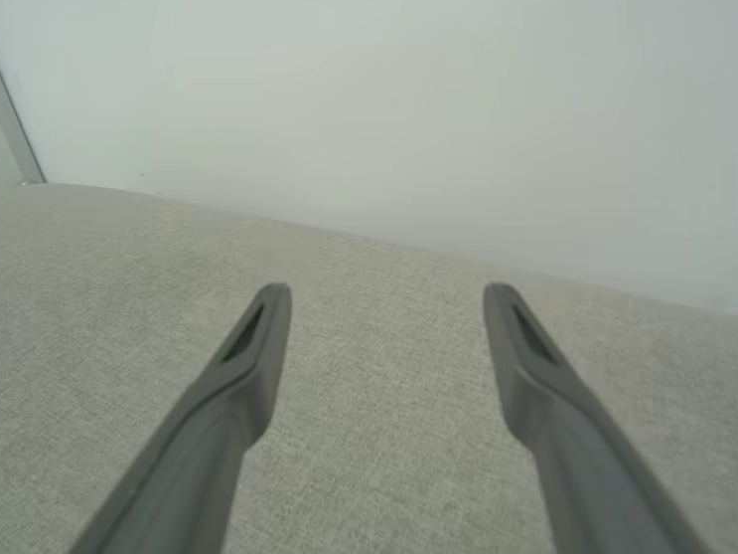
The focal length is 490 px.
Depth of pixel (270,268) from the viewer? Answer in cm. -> 34.3 cm
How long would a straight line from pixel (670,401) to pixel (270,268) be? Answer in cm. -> 25.1 cm
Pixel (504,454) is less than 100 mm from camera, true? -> no
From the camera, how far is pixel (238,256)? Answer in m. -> 0.361 m
